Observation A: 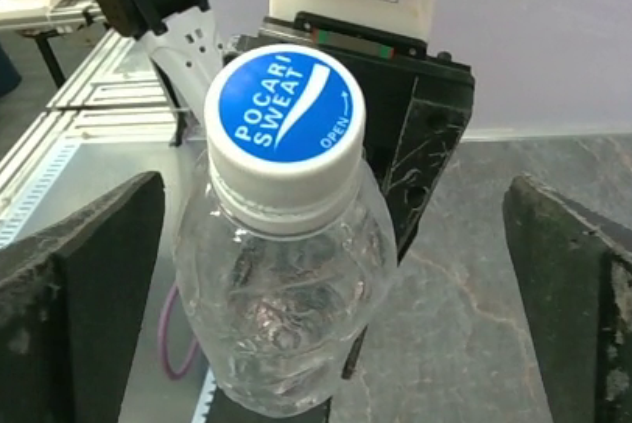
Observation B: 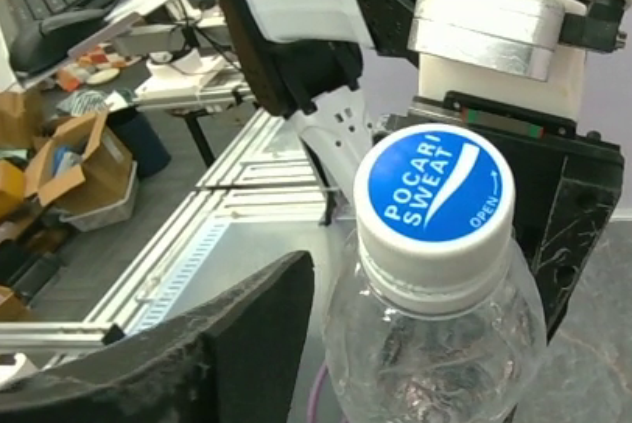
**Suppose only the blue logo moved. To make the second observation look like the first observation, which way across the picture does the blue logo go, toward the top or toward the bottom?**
Toward the top

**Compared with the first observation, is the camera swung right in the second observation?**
No

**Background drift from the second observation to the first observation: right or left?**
Left

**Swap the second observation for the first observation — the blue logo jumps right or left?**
Left

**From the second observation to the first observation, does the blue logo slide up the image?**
Yes

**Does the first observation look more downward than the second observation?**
Yes

